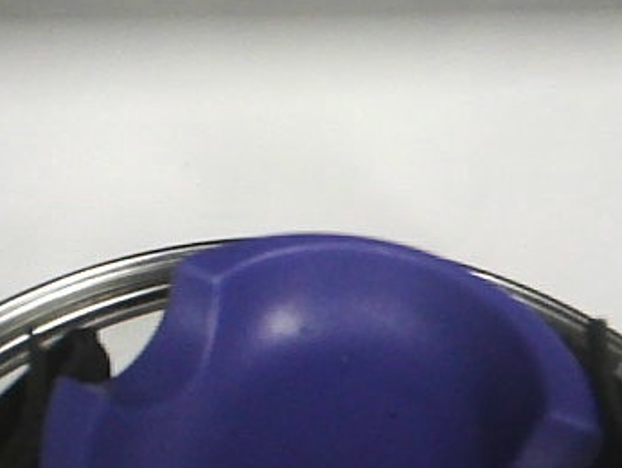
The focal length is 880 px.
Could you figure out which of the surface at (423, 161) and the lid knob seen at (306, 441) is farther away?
surface at (423, 161)
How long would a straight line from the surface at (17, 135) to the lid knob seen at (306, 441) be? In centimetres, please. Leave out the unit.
29.8
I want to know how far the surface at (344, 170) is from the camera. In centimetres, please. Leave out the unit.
42.8
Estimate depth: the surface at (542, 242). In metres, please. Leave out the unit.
0.486
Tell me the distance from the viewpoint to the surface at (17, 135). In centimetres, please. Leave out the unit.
37.4
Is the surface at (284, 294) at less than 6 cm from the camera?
No.
